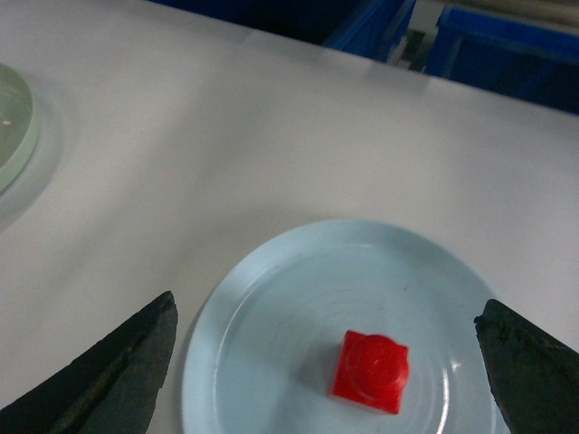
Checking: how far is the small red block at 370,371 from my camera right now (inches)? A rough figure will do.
Around 6 inches.
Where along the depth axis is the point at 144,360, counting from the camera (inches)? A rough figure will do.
That's 3 inches.
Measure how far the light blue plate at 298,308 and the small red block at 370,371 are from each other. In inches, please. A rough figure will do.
I get 3 inches.
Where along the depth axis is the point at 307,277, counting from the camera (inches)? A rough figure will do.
About 9 inches from the camera.
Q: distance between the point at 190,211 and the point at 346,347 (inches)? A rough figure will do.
Somewhere around 6 inches.
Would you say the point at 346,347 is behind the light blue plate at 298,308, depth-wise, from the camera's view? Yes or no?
No
